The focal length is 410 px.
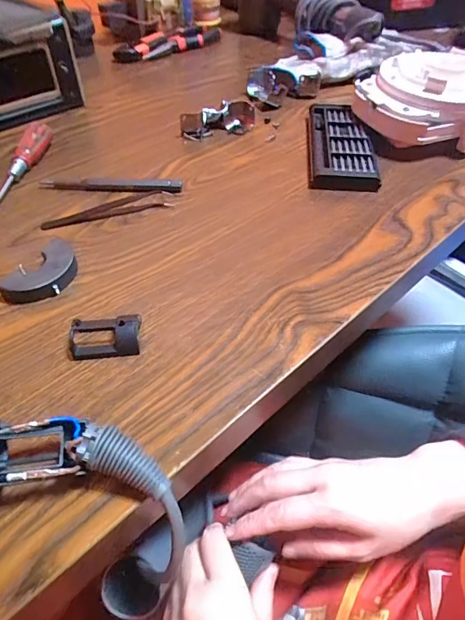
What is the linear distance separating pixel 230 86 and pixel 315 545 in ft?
1.78

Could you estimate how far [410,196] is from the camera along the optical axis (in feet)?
1.30

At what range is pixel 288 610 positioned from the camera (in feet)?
1.00

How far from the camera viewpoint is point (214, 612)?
9.14 inches

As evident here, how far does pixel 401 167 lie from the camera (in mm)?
431

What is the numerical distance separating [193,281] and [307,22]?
0.55 m

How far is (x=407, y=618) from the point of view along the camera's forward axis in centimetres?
25.4

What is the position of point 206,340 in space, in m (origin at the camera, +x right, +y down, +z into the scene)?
(-0.018, 0.021, 0.282)

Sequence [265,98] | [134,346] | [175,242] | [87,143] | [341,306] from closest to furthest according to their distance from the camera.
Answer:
[134,346] < [341,306] < [175,242] < [87,143] < [265,98]

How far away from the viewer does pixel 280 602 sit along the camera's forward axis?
1.015ft

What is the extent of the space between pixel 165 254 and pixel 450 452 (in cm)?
26.3

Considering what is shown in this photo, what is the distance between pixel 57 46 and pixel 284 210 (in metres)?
0.33

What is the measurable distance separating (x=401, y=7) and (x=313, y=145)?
0.44m

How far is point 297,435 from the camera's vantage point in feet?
1.68

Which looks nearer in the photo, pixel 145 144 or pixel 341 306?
pixel 341 306

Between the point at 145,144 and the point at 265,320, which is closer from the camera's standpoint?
the point at 265,320

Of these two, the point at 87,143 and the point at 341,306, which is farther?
the point at 87,143

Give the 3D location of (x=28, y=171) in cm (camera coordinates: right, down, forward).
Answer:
(-20.5, -13.9, 41.4)

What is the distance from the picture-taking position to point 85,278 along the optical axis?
32.0 centimetres

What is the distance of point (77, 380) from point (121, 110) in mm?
378

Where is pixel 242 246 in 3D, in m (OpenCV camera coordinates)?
(0.008, -0.054, 0.349)

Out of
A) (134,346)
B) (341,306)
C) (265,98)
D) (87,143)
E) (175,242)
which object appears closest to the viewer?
(134,346)

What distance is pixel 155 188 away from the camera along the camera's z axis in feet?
1.28
